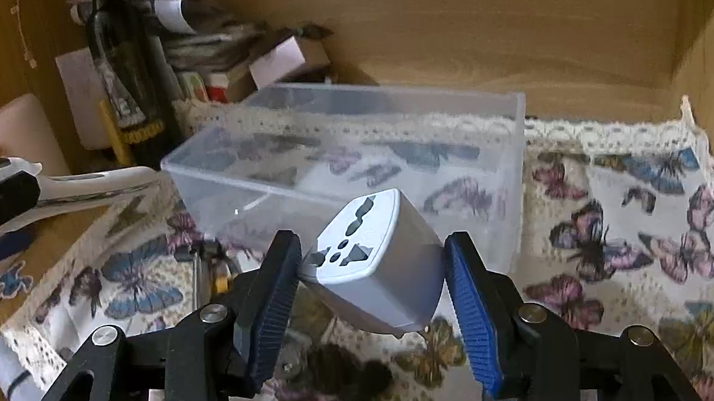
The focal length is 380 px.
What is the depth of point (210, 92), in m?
0.422
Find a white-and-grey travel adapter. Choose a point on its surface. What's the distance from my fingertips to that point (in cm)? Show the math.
Where the fingertips would meet: at (373, 255), depth ≈ 12.9 cm
White-and-grey travel adapter: at (380, 262), depth ≈ 9.3 cm
Forward = object depth − fingertip depth = 9.3 − 12.9 = -3.6 cm
Right of the fingertips ≈ 0.1 cm
Down from the fingertips ≈ -0.8 cm
Distance = √(forward² + right² + down²) = √((-3.6)² + 0.1² + (-0.8)²) = 3.7 cm
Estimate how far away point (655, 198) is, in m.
0.260
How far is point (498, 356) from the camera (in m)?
0.066
